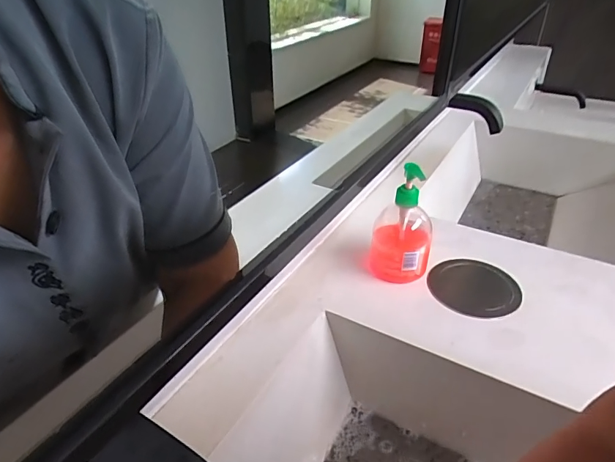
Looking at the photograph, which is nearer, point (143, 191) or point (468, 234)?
point (143, 191)

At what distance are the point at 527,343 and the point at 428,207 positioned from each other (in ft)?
3.04

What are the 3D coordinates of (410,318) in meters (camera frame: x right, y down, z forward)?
(0.134, 0.114, 0.567)

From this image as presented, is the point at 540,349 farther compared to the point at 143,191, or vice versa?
the point at 540,349

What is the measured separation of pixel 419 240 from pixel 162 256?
1.199ft

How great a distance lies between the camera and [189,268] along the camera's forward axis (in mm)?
412

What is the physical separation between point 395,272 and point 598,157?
824 mm

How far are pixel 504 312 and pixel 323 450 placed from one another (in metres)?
0.31

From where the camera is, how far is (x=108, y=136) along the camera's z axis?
1.107 feet

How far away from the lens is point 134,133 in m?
0.35

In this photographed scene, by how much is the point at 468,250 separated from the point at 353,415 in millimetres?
307

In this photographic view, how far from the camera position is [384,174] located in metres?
1.07

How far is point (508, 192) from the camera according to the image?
1163mm

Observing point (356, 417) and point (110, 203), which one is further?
point (356, 417)

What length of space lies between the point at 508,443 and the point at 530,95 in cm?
141.5

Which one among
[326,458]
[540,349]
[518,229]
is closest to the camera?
[540,349]

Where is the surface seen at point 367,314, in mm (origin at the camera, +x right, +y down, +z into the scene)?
(78, 108, 569)

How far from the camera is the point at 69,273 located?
1.172 ft

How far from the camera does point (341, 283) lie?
0.62 meters

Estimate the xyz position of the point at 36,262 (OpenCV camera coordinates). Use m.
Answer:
(-0.187, 0.022, 0.303)

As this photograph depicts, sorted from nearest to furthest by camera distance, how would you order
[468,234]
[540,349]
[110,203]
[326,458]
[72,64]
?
[72,64], [110,203], [540,349], [326,458], [468,234]

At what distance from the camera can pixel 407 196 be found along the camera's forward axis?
0.58 metres

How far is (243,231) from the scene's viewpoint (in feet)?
2.82
